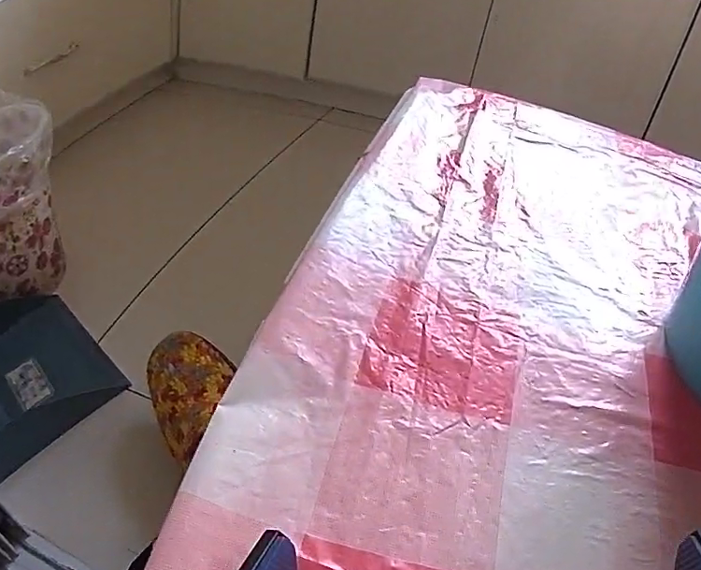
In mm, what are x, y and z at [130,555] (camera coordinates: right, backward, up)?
(-254, -544, -273)

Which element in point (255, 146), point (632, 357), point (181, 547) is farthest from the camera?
point (255, 146)

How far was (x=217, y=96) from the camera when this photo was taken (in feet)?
4.38

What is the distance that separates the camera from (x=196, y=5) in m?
1.25

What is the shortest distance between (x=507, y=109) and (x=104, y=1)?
105.5 centimetres

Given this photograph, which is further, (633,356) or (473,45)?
(473,45)

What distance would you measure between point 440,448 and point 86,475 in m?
0.58

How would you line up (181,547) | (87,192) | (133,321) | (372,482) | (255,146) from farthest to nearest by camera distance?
(255,146)
(87,192)
(133,321)
(372,482)
(181,547)

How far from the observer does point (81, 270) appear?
879 millimetres

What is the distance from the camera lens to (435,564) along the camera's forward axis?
14.4cm

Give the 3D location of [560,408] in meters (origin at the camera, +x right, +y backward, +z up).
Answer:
(0.074, -0.190, -0.043)

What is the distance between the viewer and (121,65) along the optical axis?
1193 millimetres

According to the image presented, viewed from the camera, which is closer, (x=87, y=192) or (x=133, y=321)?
(x=133, y=321)

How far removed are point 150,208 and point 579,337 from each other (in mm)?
926

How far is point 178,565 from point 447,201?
0.20 metres

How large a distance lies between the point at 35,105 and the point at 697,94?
1.15m

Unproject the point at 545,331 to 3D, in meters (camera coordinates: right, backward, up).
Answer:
(0.077, -0.218, -0.018)

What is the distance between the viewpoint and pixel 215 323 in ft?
2.65

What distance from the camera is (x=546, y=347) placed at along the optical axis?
21.2cm

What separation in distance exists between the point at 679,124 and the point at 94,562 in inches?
47.58

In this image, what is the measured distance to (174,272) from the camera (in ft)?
2.89

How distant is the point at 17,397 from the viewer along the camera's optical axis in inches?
26.32

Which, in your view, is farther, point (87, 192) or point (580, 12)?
point (87, 192)
